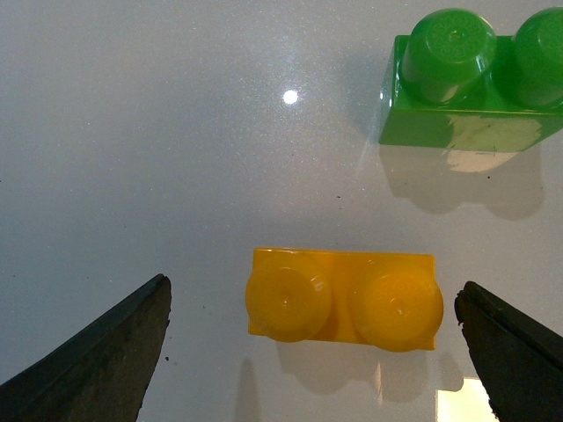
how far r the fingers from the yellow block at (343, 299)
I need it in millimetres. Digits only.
17
